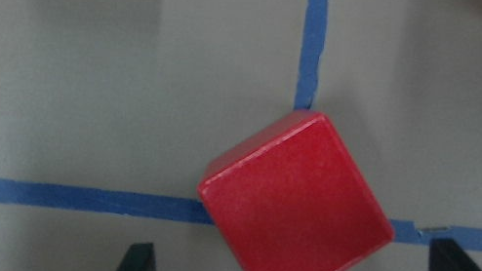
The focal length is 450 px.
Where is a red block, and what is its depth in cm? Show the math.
Position in the image: (295, 210)
Opposite edges: (229, 245), (356, 169)
Size in pixels = √((356 − 229)² + (245 − 169)²) = 148 px
Real size ≈ 4.8 cm
Distance from the camera = focal length × real size / size in pixels = 450 × 4.8 / 148 = 14.6 cm
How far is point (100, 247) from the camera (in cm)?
19.2
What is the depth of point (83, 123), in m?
0.19
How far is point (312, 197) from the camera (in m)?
0.15
